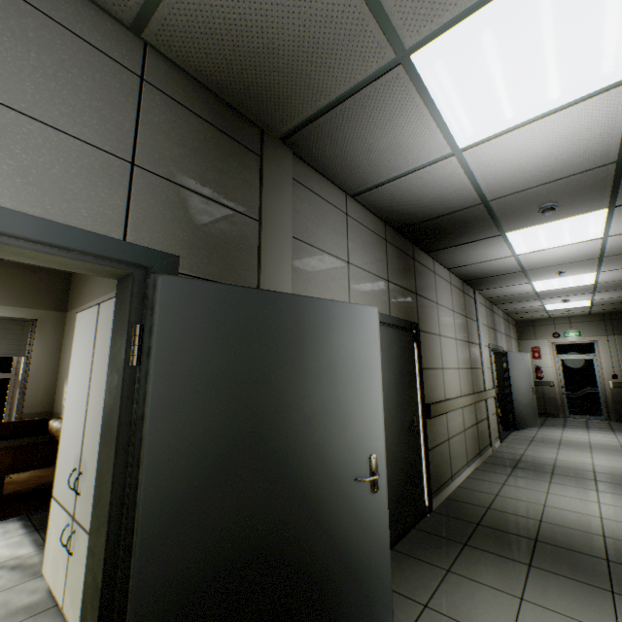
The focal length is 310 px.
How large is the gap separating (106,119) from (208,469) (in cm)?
168

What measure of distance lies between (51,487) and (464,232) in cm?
522

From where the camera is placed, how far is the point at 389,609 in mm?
1865

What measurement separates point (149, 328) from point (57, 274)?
5270mm

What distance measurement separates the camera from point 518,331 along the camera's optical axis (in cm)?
1127

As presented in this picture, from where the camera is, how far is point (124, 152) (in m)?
1.48

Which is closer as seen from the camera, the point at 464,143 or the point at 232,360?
the point at 232,360

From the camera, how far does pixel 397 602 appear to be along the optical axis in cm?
219

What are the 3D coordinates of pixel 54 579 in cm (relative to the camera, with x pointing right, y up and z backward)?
(-178, -187, -217)

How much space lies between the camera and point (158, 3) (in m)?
1.46

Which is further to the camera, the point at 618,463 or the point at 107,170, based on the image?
the point at 618,463

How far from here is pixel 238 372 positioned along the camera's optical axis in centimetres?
156

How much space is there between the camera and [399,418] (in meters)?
3.29

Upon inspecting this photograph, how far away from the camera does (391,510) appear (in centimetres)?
292

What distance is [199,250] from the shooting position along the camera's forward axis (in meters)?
1.72

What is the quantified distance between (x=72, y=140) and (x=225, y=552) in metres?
1.92

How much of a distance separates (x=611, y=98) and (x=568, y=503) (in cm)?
425

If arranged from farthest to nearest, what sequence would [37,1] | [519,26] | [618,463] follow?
[618,463] → [519,26] → [37,1]

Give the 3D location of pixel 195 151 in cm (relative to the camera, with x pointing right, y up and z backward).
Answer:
(-66, 92, -179)

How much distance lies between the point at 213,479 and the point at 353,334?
3.74 ft

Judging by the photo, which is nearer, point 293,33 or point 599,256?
point 293,33

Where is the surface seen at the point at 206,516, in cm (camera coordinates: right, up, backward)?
(-46, -91, -138)

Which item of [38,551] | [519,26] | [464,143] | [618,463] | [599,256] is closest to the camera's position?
[519,26]
